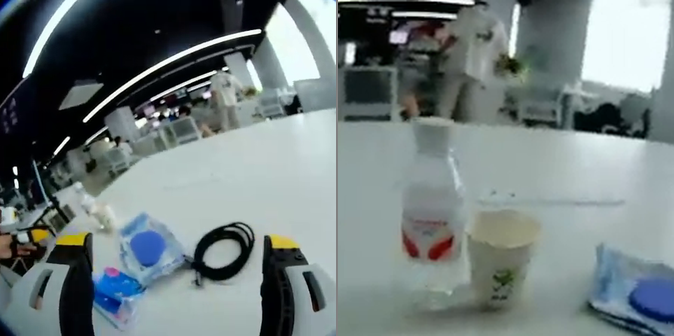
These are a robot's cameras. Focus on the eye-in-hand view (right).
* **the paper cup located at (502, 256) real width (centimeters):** 5.7
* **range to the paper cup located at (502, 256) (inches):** 10.7
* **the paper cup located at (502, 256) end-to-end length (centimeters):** 9.8
